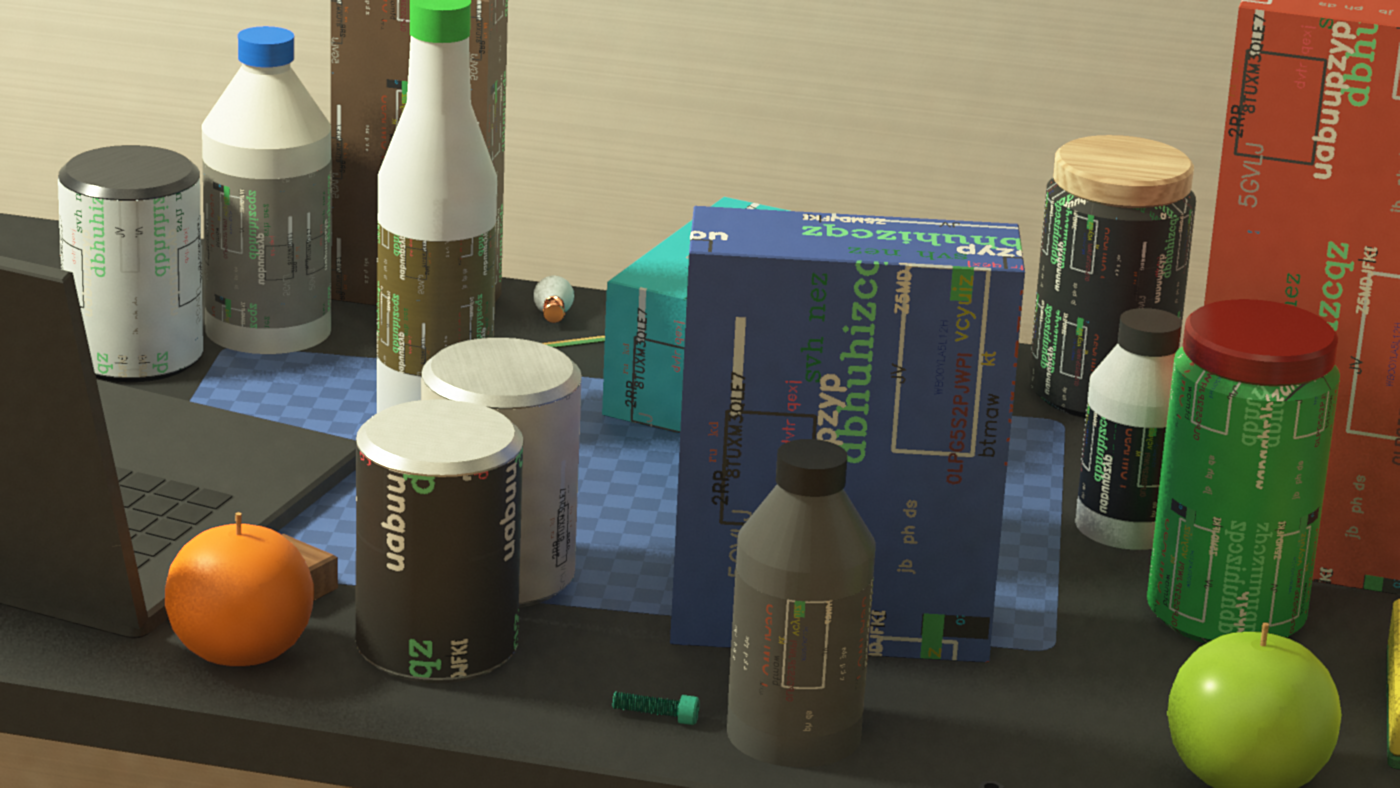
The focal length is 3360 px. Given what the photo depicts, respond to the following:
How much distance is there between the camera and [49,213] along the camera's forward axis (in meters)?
2.23

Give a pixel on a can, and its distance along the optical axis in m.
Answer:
(438, 540), 1.474 m

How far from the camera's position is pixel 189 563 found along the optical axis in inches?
58.66

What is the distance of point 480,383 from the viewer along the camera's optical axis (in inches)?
60.62

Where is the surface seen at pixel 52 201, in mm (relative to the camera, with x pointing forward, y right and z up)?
(2225, -429, 128)

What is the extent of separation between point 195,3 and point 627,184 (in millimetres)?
300

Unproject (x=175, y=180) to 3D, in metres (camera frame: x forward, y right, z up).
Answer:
(1.757, -0.274, 0.112)

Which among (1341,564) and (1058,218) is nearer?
(1341,564)

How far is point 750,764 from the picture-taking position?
145.6 cm

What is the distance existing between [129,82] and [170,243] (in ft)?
1.46

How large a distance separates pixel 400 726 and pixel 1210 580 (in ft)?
1.25

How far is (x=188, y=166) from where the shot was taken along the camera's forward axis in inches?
69.93

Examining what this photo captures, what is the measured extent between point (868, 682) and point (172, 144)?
838 millimetres

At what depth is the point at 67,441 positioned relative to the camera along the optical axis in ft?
4.80

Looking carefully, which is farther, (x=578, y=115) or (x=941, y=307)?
(x=578, y=115)

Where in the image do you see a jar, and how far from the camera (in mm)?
[1243,469], 1529 mm

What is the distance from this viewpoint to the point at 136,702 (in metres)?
1.48

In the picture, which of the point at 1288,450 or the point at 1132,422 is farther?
the point at 1132,422

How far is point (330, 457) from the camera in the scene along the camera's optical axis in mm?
1687
